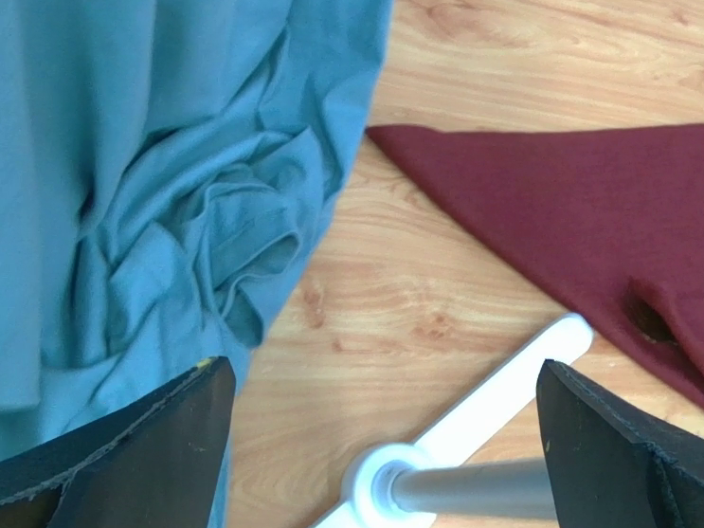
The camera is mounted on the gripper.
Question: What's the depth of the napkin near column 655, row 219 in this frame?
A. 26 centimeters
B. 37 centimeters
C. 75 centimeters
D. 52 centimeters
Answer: D. 52 centimeters

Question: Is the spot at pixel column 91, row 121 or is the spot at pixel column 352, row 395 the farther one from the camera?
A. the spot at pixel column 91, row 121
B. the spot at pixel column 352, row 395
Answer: B. the spot at pixel column 352, row 395

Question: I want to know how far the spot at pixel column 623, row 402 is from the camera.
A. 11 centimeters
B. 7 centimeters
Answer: A. 11 centimeters

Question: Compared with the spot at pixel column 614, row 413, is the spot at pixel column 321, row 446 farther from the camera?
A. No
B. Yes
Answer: B. Yes

